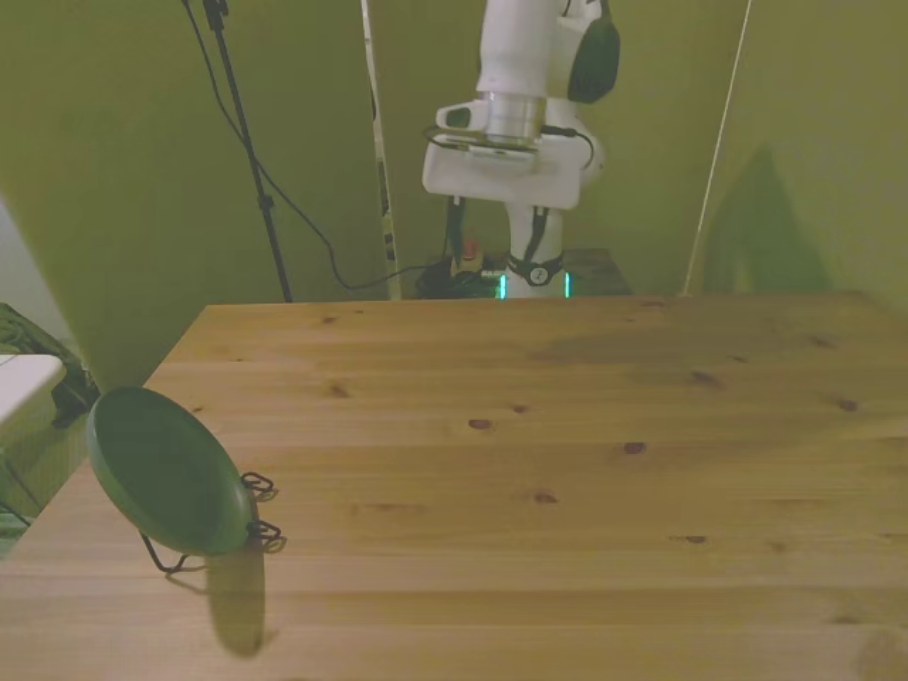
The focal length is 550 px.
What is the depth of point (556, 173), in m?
0.681
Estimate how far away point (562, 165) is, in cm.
67.6
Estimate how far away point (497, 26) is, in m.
0.617
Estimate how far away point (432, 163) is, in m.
0.701
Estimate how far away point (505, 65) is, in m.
0.627
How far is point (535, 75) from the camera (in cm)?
63.4
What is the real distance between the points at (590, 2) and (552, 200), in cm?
28.9
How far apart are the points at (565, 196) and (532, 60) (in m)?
0.159
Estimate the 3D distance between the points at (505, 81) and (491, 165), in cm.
9.8
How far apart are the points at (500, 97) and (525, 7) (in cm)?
9.2
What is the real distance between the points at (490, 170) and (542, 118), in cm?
8.6
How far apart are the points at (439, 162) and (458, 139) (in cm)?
4.0
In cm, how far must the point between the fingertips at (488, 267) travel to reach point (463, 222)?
7.2
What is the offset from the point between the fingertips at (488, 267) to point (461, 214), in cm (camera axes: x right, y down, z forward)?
-3.7, -6.5, -3.1
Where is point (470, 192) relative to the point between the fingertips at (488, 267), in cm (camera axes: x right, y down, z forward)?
-2.7, -8.9, -5.0
